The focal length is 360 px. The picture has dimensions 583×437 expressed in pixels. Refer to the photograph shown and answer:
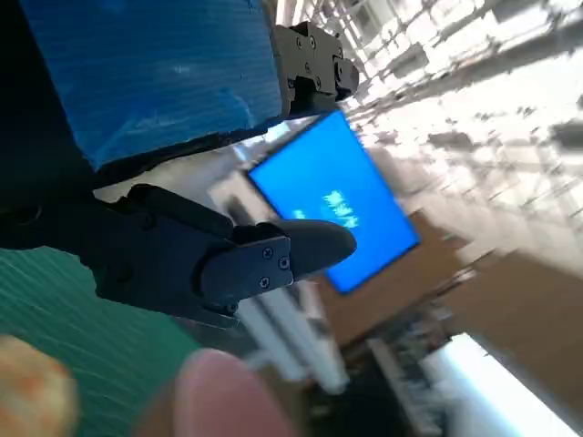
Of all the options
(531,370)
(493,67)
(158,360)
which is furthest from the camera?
(493,67)

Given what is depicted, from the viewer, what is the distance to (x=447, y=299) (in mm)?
2817

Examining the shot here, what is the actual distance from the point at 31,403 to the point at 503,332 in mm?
2756

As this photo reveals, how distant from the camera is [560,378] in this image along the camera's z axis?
6.451 feet

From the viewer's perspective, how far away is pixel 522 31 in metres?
2.475

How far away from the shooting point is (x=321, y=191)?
3.543ft

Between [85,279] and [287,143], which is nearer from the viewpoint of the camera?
[85,279]

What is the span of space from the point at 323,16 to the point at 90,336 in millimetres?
4569

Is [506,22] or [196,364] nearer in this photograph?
[196,364]

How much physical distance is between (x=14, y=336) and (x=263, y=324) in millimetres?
818

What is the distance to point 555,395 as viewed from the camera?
1903mm

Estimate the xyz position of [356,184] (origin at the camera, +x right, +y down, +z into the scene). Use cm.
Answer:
(20.3, -11.2, 109.7)

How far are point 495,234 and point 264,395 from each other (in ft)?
13.584

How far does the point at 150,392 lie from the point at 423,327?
8.776 ft

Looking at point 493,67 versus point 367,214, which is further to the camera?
point 493,67

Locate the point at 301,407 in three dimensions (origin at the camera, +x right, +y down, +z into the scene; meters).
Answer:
(0.069, 1.196, 2.275)

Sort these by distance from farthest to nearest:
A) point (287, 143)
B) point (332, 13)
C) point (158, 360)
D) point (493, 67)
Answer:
point (332, 13) > point (493, 67) > point (287, 143) > point (158, 360)

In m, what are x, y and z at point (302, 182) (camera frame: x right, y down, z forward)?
(0.037, -0.114, 1.063)

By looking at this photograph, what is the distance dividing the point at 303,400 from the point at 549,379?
1435 millimetres

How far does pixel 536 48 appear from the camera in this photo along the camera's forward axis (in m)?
2.438

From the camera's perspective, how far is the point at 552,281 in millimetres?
2543

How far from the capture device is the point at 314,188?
1.073m

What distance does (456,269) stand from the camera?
3.059 meters
